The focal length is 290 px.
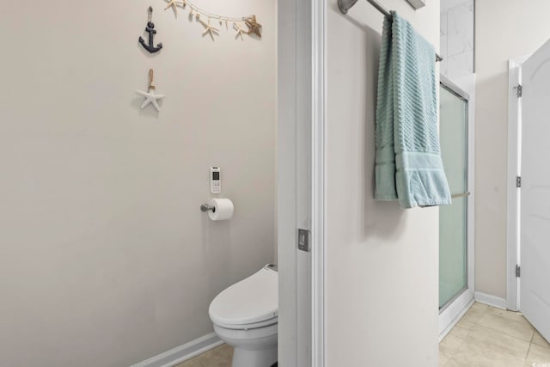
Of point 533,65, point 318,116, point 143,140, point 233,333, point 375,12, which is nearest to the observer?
point 318,116

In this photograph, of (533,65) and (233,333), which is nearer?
(233,333)

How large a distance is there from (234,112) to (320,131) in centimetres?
121

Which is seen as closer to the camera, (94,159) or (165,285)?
(94,159)

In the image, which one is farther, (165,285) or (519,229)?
(519,229)

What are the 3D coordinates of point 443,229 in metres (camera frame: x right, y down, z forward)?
(1.13, 0.31, 1.93)

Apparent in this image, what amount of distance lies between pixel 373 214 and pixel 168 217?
1.14 m

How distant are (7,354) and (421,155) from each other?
183 centimetres

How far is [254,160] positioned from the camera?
2.00 m

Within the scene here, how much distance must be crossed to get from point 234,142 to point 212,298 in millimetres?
1017

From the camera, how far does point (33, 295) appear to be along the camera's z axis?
1246 millimetres

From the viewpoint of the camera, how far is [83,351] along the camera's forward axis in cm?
137

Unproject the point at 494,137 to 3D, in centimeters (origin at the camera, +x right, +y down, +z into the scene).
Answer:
(174, -36, 227)

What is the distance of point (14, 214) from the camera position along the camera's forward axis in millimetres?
1197

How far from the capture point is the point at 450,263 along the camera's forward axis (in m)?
2.10

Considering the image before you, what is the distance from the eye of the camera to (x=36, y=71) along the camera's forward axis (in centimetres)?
123

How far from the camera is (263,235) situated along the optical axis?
2066 mm

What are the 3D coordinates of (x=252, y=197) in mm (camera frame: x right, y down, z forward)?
(-158, 95, 1984)

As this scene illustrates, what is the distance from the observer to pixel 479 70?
2.33m

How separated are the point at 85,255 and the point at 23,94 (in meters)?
0.75

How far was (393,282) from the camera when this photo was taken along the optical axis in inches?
43.6

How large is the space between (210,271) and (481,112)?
2438 mm

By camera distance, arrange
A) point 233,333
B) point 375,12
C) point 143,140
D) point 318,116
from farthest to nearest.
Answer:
1. point 143,140
2. point 233,333
3. point 375,12
4. point 318,116
